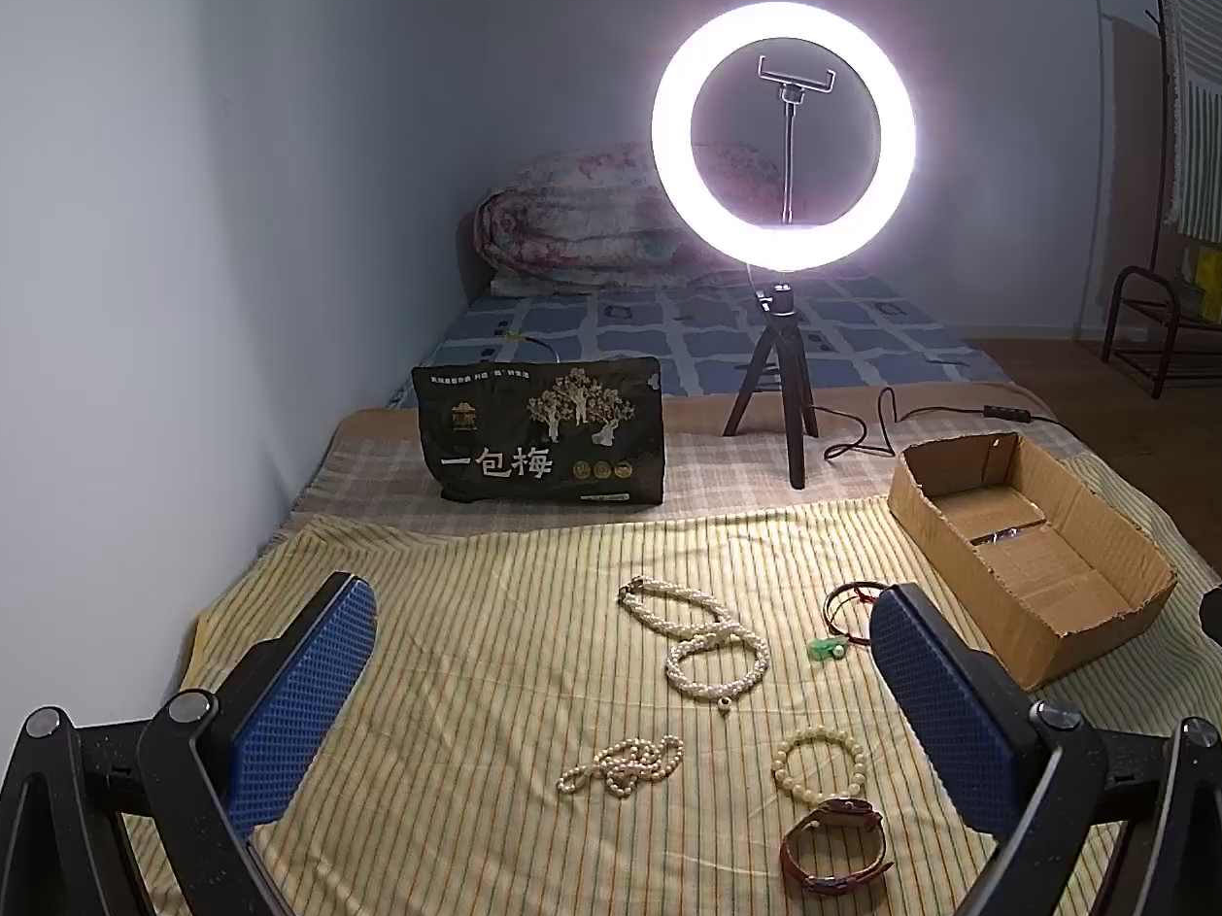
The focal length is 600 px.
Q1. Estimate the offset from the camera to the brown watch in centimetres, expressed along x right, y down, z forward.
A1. (12.7, 25.0, 25.9)

